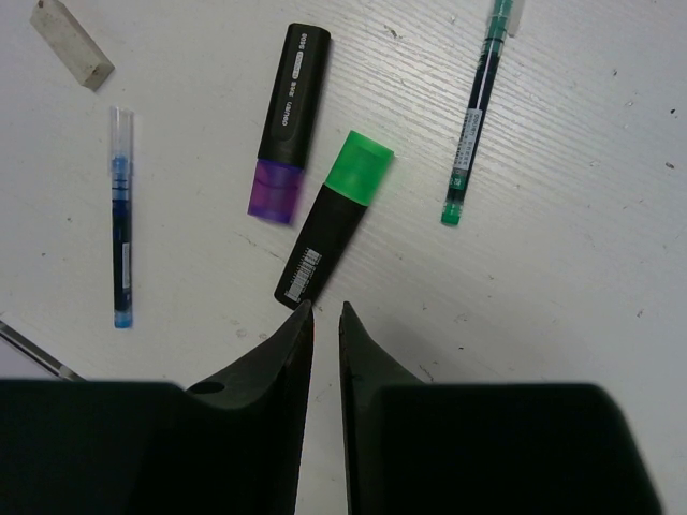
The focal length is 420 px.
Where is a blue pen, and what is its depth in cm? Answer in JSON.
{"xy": [123, 215], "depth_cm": 26.6}
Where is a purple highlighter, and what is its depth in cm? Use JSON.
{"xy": [288, 123], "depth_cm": 22.4}
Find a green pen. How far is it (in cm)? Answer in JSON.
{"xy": [478, 118], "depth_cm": 20.8}
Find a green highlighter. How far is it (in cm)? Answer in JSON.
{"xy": [334, 232], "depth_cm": 22.9}
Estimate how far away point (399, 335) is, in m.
0.243
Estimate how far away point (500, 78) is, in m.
0.211
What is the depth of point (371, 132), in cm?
22.9
